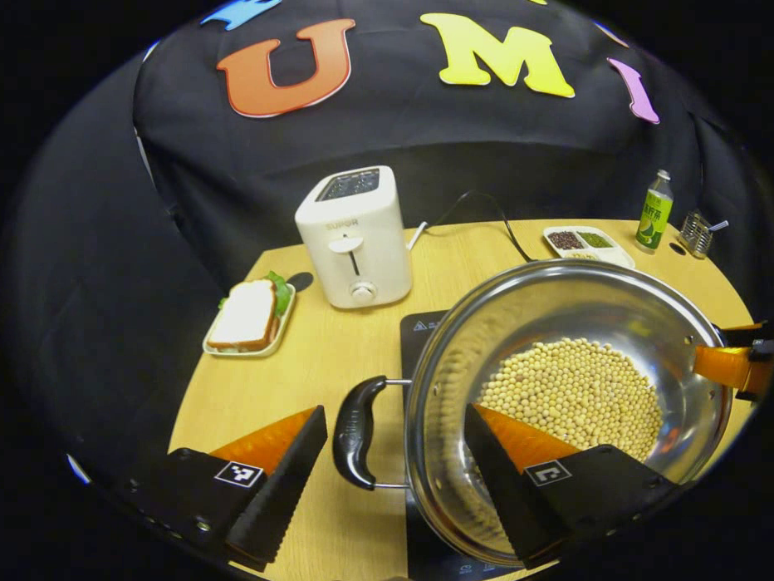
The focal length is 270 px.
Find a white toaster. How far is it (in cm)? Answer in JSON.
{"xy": [349, 218], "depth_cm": 26.4}
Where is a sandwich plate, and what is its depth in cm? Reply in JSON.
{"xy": [213, 351], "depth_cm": 31.5}
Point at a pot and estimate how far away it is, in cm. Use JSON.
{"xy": [548, 301], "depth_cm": 19.5}
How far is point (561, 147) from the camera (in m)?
0.434
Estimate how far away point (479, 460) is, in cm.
10.4
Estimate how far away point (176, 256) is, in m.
0.493
